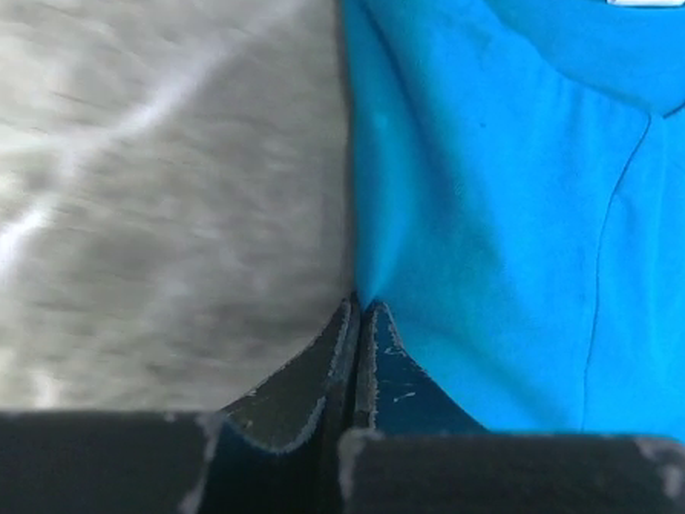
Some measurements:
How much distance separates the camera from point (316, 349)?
11cm
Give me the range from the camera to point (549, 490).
3cm
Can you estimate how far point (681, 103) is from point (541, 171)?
6cm
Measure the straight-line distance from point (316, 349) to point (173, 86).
6cm
